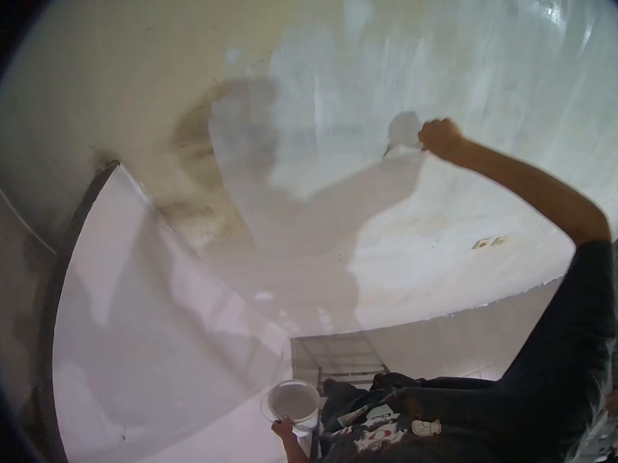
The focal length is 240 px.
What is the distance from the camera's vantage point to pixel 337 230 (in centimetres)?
77.2

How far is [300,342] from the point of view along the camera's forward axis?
6.807 feet

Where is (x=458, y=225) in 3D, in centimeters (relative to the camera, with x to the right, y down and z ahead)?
(56.4, -2.7, 77.5)

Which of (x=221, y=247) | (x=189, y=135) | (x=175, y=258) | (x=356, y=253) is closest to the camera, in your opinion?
(x=189, y=135)

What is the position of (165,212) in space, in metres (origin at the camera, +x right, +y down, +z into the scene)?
(-0.455, -0.061, 0.651)

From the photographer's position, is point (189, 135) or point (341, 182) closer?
point (189, 135)

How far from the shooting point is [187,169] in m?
0.534

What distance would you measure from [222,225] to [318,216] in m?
0.301

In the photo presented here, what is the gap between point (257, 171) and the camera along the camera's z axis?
56.5cm

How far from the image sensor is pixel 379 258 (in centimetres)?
95.3

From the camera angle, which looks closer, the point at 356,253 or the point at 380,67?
the point at 380,67

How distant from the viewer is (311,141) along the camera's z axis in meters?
0.498

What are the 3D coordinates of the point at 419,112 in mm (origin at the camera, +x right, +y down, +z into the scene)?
(231, -258, 426)

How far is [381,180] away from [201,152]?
45.8cm

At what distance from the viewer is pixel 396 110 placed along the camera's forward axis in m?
0.427

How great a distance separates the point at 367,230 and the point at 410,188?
22.7 cm

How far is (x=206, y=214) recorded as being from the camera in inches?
26.40

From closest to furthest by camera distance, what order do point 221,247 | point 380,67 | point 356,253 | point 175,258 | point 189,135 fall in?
point 380,67
point 189,135
point 175,258
point 221,247
point 356,253

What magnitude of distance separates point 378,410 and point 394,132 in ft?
1.930

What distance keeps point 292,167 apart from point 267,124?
130 mm

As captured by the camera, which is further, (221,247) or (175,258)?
(221,247)

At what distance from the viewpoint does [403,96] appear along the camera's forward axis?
0.398 m

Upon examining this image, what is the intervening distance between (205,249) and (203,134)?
45.2 centimetres
